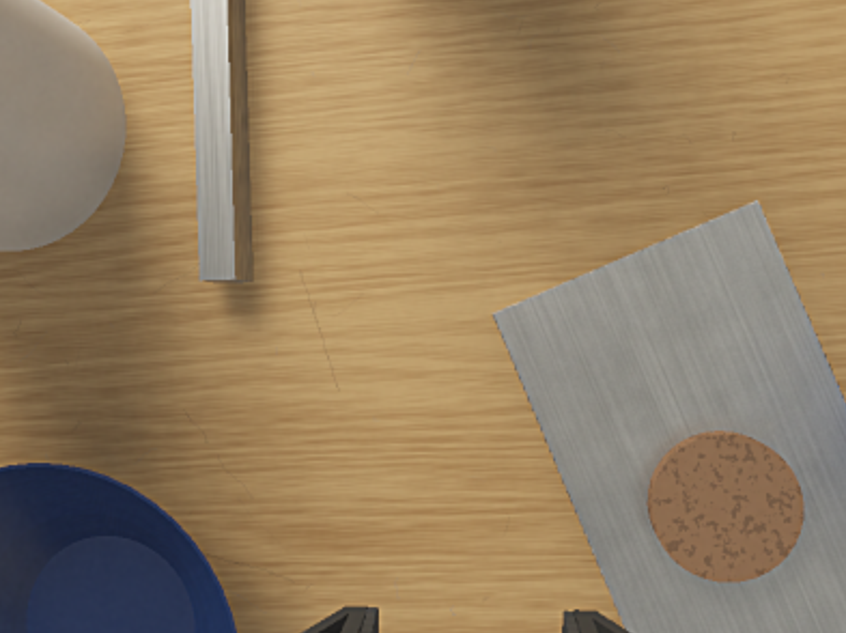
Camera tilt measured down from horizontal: 79°
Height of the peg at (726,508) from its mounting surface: 7 mm
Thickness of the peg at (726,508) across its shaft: 44 mm
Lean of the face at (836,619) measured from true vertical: 90°
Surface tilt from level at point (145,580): 0°
